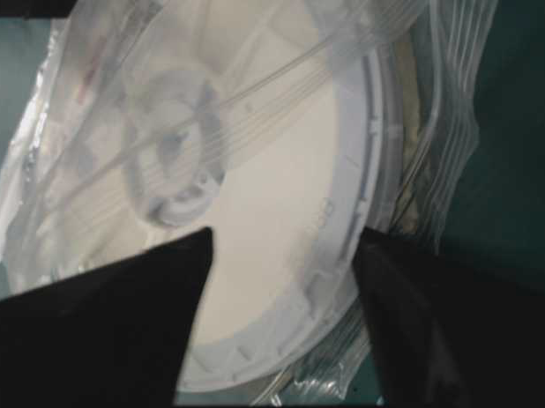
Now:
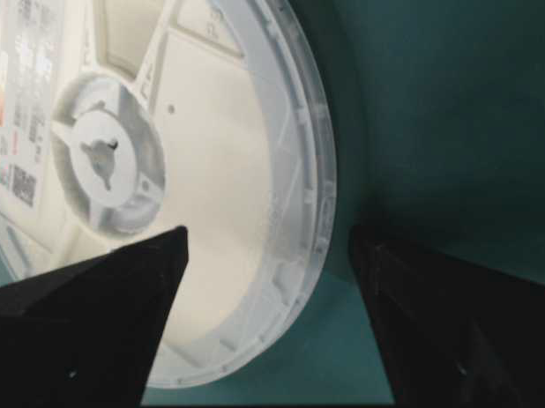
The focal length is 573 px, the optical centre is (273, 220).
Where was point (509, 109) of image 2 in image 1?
out of view
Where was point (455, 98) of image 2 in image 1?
out of view
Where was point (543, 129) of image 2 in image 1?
out of view
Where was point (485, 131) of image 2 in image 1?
out of view
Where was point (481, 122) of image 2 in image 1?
out of view
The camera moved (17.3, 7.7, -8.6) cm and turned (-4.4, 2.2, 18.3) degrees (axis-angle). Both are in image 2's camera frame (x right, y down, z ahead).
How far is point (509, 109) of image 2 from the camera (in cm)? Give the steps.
Match in image 1: out of view, so can't triangulate
Depth ≈ 13.3 cm
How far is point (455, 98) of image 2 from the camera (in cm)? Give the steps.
Match in image 1: out of view, so can't triangulate
Depth ≈ 13.9 cm
